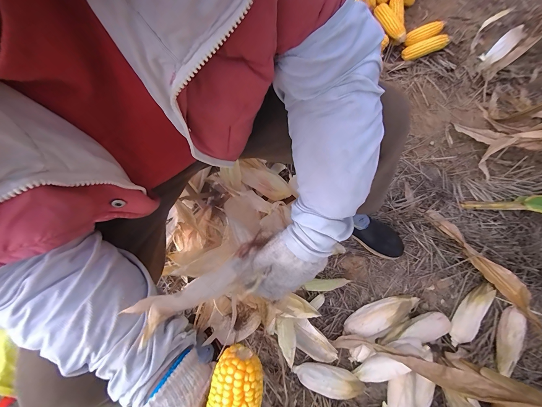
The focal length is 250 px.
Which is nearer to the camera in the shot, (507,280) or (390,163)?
(390,163)

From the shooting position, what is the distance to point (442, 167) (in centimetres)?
85.1

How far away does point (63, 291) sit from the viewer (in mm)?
265

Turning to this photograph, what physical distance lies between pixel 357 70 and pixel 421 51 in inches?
34.64

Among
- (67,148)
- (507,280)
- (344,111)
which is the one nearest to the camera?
(67,148)

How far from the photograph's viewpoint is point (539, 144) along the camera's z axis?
73.4cm

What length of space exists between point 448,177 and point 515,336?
478mm

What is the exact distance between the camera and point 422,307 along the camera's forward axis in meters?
0.754

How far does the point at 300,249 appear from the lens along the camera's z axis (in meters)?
0.343

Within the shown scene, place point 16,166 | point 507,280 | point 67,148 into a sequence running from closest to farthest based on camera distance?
point 16,166
point 67,148
point 507,280

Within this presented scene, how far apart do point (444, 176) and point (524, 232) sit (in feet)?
0.919

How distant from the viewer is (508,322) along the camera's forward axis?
707mm

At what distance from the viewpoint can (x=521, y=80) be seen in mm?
935

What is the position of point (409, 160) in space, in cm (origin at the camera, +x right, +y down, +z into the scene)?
(47.4, -14.8, 85.9)

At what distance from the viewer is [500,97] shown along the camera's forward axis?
3.025 ft

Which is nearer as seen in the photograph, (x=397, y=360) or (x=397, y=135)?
(x=397, y=135)

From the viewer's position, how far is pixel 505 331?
69.2 centimetres

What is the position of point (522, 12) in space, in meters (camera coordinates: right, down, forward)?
(1.017, -0.771, 1.018)

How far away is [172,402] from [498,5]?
5.162ft

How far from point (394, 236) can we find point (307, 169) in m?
0.548

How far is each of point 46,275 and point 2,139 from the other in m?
0.186

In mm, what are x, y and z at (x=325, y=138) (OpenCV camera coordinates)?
(69, -81, 314)

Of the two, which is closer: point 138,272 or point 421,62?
point 138,272
